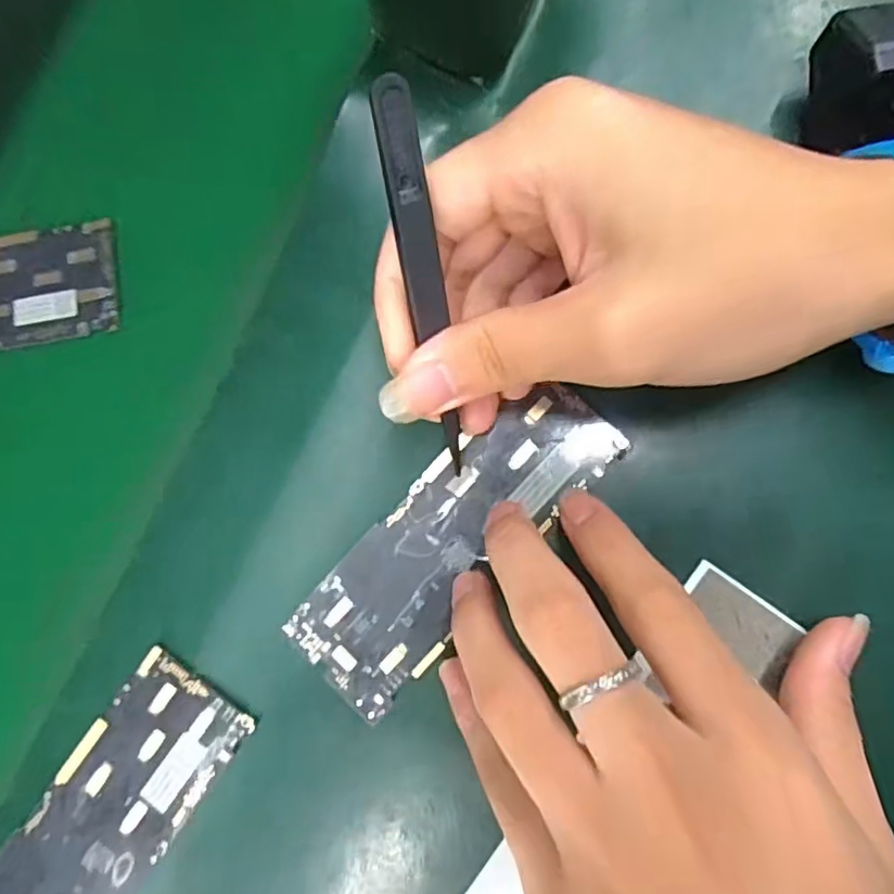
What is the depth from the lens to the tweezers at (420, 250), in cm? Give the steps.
Opposite edges: (386, 73), (458, 475)
Real span across the line of sight ≈ 11.5 cm
Span in pixels = sqrt((458 - 386)^2 + (475 - 73)^2) = 408 px
Focal length ≈ 650 px
Distance = focal length * real span / span in pixels = 650 * 11.5 / 408 = 18.3 cm
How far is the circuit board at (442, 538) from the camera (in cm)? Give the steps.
Opposite edges: (584, 402), (326, 678)
Real span across the line of sight ≈ 12.6 cm
Span in pixels = sqrt((584 - 326)^2 + (678 - 402)^2) = 378 px
Distance = focal length * real span / span in pixels = 650 * 12.6 / 378 = 21.7 cm
